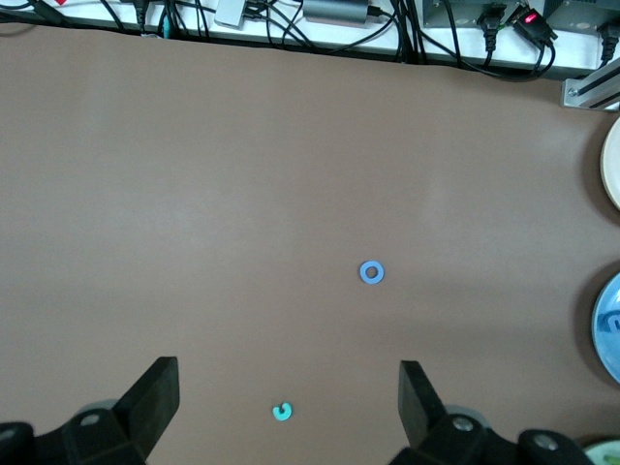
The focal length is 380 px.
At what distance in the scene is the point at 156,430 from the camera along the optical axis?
12.9 cm

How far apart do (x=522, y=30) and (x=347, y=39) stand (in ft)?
0.84

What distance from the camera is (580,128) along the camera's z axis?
0.55 metres

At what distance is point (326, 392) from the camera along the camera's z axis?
53.5cm

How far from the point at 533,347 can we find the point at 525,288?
0.09 m

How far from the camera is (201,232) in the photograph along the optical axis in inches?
21.45

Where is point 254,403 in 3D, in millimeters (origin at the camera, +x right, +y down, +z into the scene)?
(-84, 239, 535)

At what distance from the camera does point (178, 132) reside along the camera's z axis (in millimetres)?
551

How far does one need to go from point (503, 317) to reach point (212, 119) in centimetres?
51.1

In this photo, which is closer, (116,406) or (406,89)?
(116,406)

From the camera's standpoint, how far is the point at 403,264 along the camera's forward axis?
54.1cm

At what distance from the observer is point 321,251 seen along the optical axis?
21.36 inches

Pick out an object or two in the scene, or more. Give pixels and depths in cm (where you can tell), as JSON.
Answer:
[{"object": "blue ring", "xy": [371, 272]}, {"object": "teal letter", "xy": [282, 411], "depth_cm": 53.4}]

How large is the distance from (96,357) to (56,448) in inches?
20.39

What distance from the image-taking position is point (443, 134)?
0.55 metres

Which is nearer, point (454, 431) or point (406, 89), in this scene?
point (454, 431)

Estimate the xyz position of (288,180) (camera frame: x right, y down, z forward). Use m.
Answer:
(-0.036, -0.081, 0.547)
